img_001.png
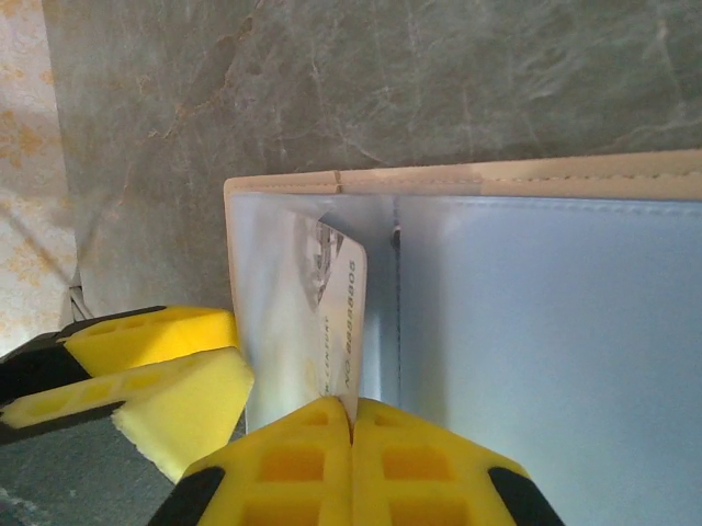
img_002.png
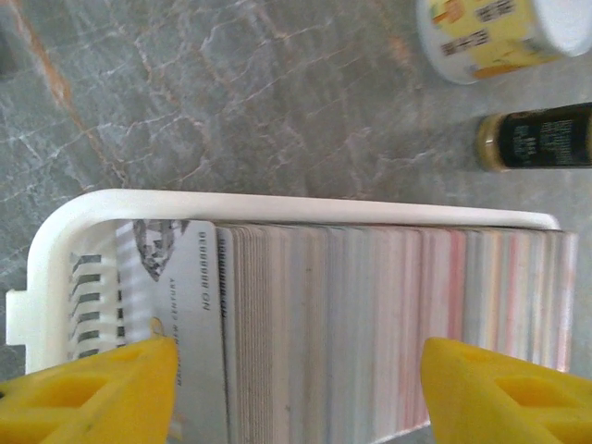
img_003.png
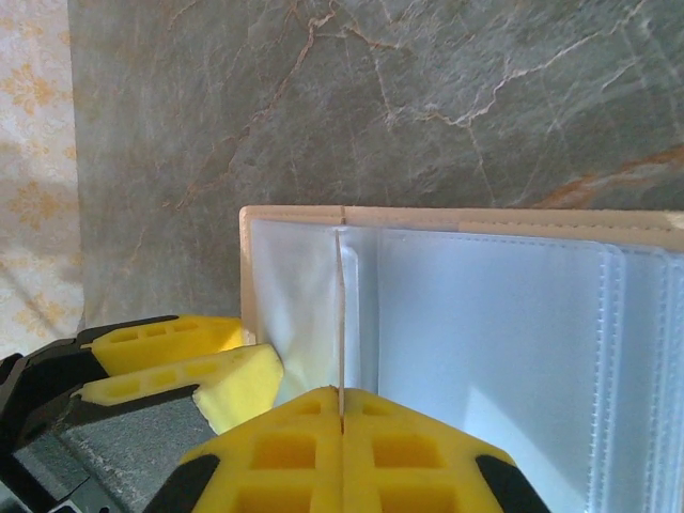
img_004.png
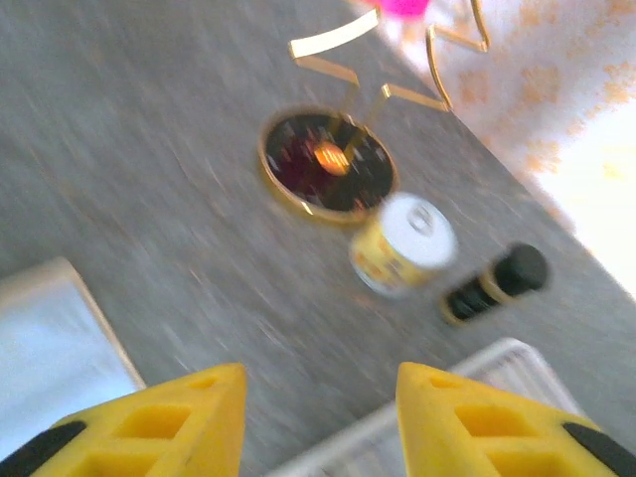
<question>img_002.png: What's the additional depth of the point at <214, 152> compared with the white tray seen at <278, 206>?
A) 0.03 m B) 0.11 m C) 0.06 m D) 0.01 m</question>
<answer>A) 0.03 m</answer>
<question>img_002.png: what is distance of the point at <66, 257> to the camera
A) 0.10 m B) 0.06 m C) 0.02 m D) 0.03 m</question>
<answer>A) 0.10 m</answer>
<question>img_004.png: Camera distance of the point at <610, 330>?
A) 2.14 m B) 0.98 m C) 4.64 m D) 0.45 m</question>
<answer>D) 0.45 m</answer>
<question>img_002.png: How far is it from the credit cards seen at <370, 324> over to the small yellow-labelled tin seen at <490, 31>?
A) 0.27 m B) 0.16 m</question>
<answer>B) 0.16 m</answer>
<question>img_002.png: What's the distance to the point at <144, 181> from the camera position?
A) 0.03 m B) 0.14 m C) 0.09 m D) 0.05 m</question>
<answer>B) 0.14 m</answer>
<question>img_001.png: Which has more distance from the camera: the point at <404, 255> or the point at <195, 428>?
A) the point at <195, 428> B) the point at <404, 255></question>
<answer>A) the point at <195, 428></answer>
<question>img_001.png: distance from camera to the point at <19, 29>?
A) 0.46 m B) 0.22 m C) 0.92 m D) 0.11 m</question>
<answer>A) 0.46 m</answer>
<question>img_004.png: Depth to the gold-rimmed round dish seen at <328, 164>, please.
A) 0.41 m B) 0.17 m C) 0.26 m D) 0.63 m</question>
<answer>A) 0.41 m</answer>
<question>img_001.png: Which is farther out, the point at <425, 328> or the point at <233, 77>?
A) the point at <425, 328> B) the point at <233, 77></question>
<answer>B) the point at <233, 77></answer>
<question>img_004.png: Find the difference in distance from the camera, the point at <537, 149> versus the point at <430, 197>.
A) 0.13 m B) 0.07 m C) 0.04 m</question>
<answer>B) 0.07 m</answer>
